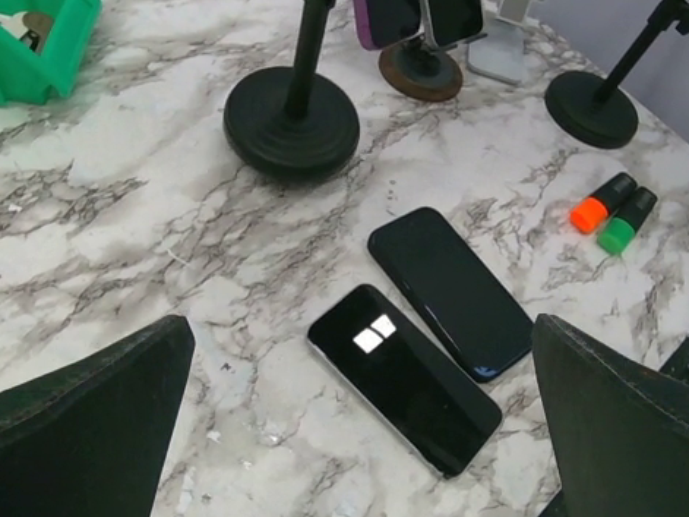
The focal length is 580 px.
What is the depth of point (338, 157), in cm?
47.6
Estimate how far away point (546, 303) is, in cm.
49.1
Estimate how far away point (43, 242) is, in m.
0.402
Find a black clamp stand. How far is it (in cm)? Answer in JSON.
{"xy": [590, 106], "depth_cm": 64.2}
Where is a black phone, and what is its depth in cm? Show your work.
Pixel: (364, 337)
Edges: (335, 306), (479, 450)
Size in the image = √((479 - 335)² + (450 - 306)²) = 204 px
True size ≈ 14.3 cm
Depth = focal length × true size / size in the image = 580 × 14.3 / 204 = 40.7 cm
